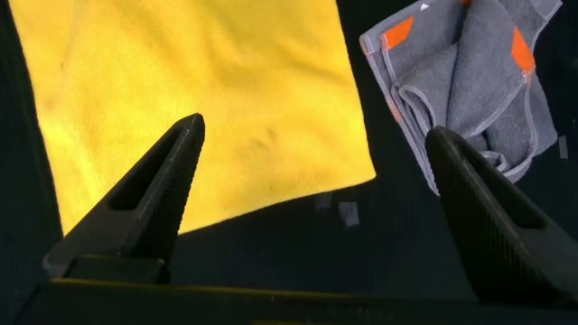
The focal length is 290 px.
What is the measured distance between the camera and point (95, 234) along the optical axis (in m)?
0.069

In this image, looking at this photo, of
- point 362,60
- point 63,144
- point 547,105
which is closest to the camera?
point 63,144

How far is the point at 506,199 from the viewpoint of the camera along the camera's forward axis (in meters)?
0.086

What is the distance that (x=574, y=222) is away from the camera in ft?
1.228

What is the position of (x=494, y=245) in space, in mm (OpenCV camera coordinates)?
(58, 23, 79)

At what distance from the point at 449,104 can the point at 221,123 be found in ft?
0.742

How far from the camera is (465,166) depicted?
94mm

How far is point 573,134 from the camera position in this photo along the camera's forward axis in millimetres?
372

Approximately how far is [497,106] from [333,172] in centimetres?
17.9

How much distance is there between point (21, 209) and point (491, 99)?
429 mm

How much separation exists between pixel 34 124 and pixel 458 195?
0.948ft

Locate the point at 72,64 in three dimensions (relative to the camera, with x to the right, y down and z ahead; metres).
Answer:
(-0.167, -0.077, 0.229)

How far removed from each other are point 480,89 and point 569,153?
0.201 meters

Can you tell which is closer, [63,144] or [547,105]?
[63,144]

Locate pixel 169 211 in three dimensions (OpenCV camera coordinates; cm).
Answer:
(-3.5, 1.6, 9.0)

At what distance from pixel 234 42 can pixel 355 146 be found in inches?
5.80

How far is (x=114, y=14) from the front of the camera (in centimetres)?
23.1

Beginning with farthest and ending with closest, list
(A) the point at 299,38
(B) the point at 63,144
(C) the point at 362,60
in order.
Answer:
(C) the point at 362,60 → (A) the point at 299,38 → (B) the point at 63,144

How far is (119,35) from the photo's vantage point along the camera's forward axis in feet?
0.762

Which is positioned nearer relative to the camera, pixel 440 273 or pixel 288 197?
pixel 288 197

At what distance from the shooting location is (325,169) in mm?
277

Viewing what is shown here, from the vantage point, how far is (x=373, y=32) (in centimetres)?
28.3

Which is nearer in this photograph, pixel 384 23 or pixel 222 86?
pixel 222 86
